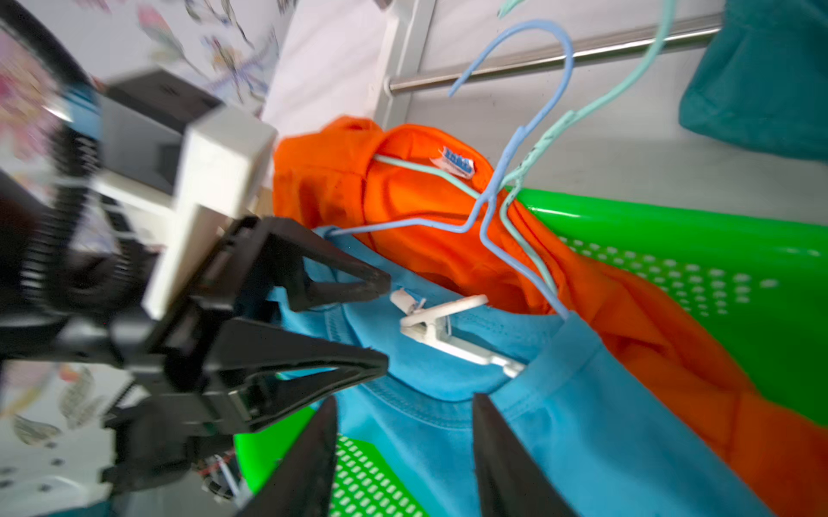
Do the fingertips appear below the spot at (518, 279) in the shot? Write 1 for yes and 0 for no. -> 1
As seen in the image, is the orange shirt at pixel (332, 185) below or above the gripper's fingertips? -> above
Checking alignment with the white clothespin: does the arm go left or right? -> right
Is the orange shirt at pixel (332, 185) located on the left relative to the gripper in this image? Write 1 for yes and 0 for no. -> 1
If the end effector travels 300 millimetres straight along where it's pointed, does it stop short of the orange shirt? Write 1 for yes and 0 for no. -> 0
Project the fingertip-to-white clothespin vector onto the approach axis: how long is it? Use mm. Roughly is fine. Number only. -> 70
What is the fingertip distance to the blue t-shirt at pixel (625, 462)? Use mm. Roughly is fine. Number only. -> 83
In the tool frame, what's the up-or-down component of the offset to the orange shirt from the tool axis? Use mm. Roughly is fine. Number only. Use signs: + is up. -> +32
